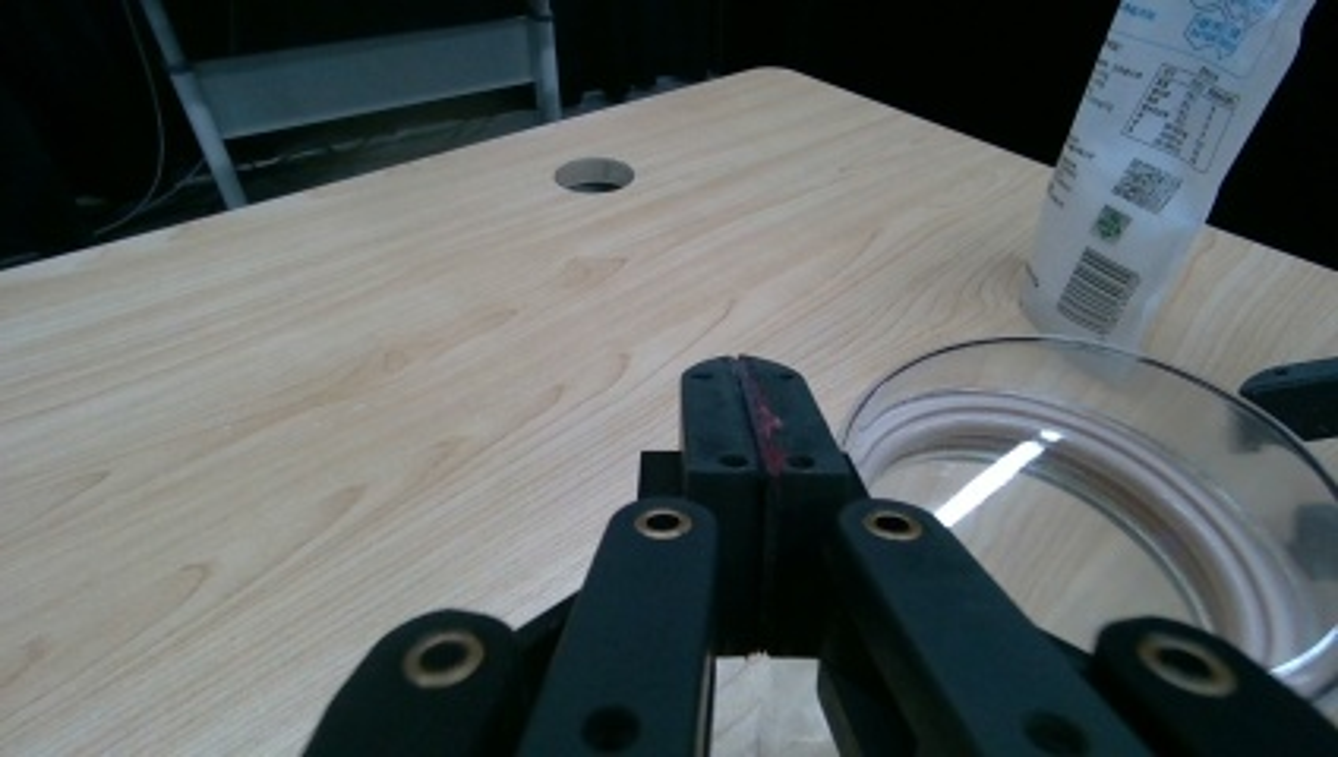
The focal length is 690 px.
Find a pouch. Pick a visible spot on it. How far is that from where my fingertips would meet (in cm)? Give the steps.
Where the fingertips would meet: at (728, 424), depth ≈ 11.4 cm
Pouch: at (1159, 156), depth ≈ 25.9 cm
Forward = object depth - fingertip depth = 25.9 - 11.4 = 14.5 cm
Right of the fingertips ≈ 17.7 cm
Down from the fingertips ≈ -9.3 cm
Straight-line distance = √(forward² + right² + down²) = √(14.5² + 17.7² + (-9.3)²) = 24.7 cm
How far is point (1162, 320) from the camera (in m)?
0.328
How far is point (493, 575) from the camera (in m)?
0.216
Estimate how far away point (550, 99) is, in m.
1.651
